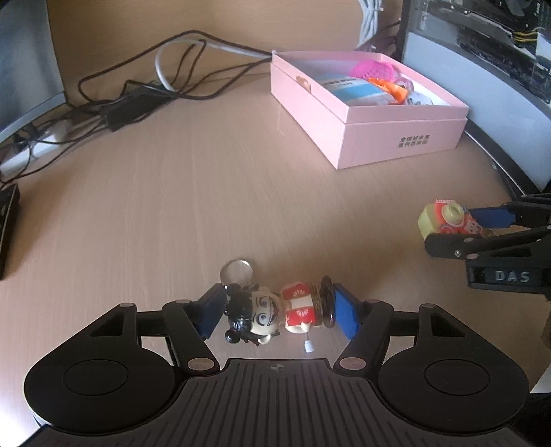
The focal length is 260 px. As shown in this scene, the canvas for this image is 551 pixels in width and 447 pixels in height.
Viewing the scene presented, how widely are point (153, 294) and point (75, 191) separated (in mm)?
192

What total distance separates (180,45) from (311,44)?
24.0cm

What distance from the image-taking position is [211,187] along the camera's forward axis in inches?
9.18

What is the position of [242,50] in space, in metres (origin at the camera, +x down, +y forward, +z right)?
(-0.292, 0.352, -0.059)

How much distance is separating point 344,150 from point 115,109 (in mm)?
329

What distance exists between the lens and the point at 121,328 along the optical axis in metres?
0.078

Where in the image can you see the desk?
(206,206)

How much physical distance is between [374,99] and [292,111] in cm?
10.5

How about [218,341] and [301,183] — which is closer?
[218,341]

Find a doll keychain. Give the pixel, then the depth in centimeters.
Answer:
(276, 311), 13.0 centimeters

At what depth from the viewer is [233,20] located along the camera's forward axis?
1.061 ft

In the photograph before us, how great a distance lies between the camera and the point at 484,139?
263 mm

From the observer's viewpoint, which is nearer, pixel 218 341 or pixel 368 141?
pixel 218 341

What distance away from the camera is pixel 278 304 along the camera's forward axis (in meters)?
0.134

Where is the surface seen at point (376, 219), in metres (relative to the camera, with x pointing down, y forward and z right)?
(-0.005, 0.209, 0.084)

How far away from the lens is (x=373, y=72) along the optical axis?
12.42 inches

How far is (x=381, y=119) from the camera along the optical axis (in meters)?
0.213

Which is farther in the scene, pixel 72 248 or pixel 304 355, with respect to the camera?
pixel 72 248

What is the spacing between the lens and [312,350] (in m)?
0.146
